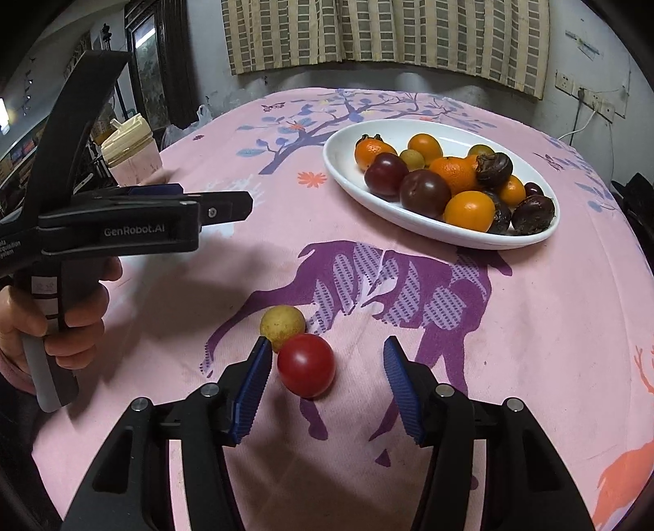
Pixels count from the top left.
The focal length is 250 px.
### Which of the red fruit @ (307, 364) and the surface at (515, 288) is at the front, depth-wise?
red fruit @ (307, 364)

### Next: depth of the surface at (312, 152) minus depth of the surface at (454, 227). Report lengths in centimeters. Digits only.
15

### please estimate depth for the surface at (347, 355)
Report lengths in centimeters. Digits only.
13

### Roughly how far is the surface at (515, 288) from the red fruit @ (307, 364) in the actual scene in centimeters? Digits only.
15

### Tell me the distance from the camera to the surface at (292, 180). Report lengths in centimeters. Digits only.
25

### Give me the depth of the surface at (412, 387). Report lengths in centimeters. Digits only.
8

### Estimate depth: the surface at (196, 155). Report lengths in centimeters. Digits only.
35

